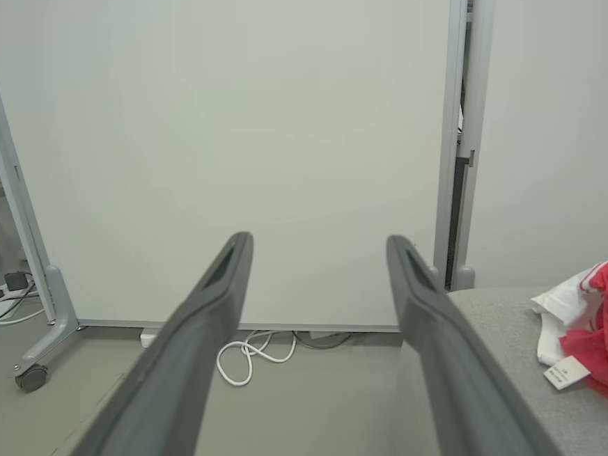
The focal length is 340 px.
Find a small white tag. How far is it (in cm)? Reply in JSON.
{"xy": [567, 372], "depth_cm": 29.3}
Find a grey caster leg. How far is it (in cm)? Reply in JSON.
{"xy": [29, 372], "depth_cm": 78.2}
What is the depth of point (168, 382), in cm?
6.2
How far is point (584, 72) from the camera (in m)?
0.604
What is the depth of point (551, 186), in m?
0.686
